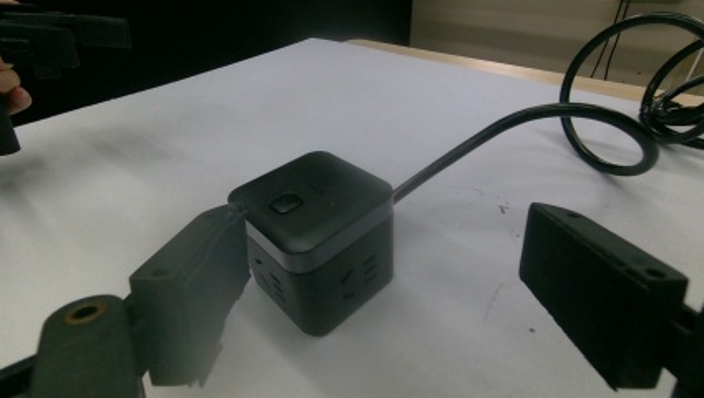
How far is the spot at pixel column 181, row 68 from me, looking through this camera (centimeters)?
76.4 centimeters
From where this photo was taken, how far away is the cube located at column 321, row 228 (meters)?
0.142 meters
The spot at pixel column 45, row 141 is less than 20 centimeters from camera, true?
No
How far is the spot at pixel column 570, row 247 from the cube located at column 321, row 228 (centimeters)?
8.8 centimeters
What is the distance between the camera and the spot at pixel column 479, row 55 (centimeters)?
145.2 centimeters
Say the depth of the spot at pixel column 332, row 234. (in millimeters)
141 millimeters
